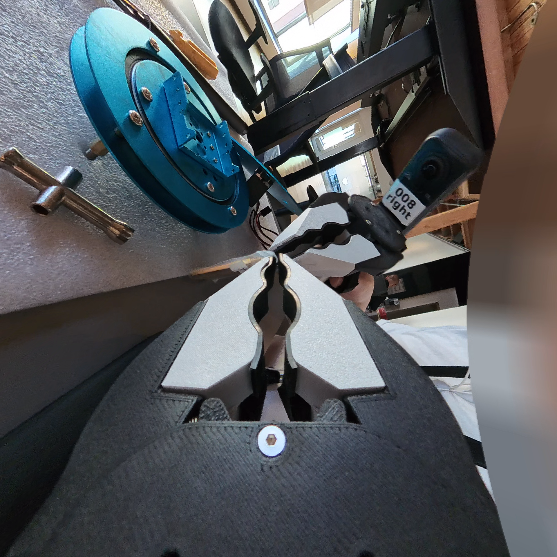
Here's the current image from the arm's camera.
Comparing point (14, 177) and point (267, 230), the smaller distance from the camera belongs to point (14, 177).
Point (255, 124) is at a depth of 688 mm.
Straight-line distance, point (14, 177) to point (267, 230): 238 mm.
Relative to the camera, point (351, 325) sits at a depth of 84 mm.
